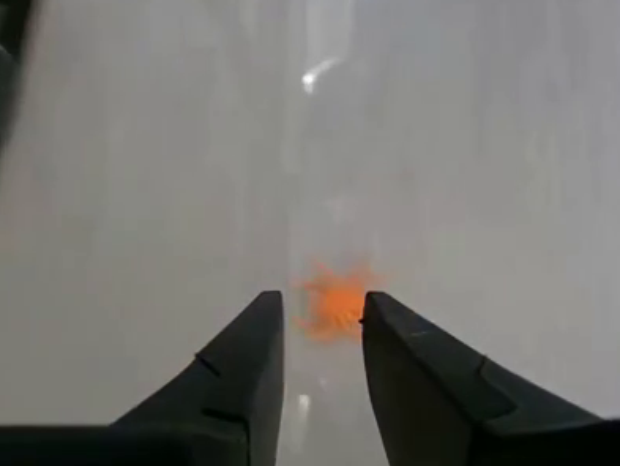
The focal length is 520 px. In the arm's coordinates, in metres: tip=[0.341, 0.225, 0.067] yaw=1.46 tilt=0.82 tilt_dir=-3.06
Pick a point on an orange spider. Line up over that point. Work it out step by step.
Orange spider: pixel (336, 293)
Where the gripper would land: (357, 378)
Offset right in the picture ≈ -0.006 m
Offset up in the picture ≈ 0.029 m
Picture right, in the arm's axes = (cos(yaw), sin(yaw)) = (cos(1.46), sin(1.46)) = (0.111, 0.994)
Picture up, in the arm's axes = (-sin(yaw), cos(yaw)) = (-0.994, 0.111)
Move = offset right × picture right + offset up × picture up = -0.006 × (0.111, 0.994) + 0.029 × (-0.994, 0.111) = (-0.029, -0.003) m
Target = tip + move = (0.341, 0.225) + (-0.029, -0.003) = (0.312, 0.222) m
Length of the move = √((-0.029)² + (-0.003)²) = 0.029 m
Lined up before the move (within 0.02 m)? 0.029 ≥ 0.02, so no
